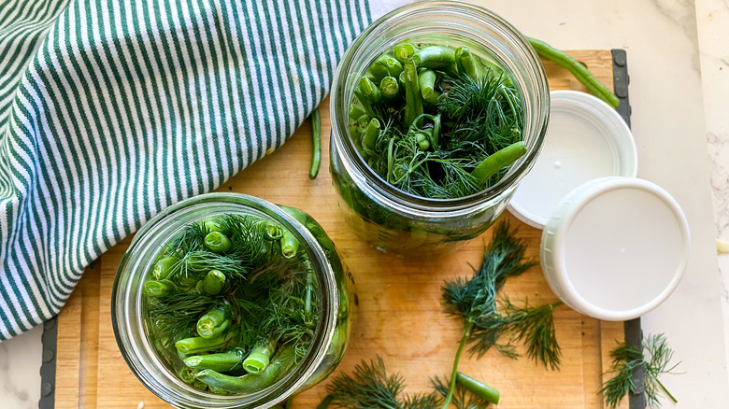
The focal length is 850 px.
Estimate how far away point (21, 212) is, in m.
0.497
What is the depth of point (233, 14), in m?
0.497
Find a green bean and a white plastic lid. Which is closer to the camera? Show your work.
Green bean: pixel (250, 378), depth ≈ 39.2 cm
White plastic lid: pixel (616, 247), depth ≈ 51.1 cm
Compare the depths: 39.2 < 51.1
Closer to the camera: green bean
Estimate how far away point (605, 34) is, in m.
0.568
